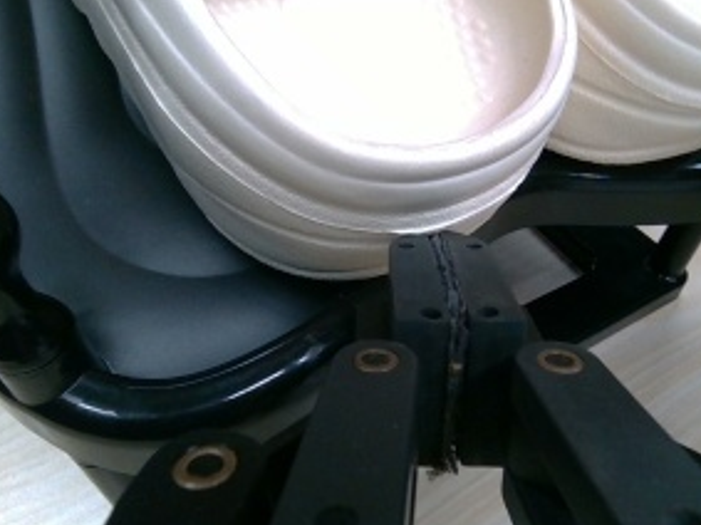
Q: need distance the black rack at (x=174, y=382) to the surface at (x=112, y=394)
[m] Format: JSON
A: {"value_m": 0.012}
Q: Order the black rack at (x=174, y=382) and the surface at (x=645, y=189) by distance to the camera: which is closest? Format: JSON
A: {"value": "black rack at (x=174, y=382)"}
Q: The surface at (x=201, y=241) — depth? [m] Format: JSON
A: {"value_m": 0.136}
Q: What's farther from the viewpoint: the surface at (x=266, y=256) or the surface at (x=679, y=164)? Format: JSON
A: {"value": "surface at (x=679, y=164)"}
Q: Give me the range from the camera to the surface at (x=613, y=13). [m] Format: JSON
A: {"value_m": 0.116}
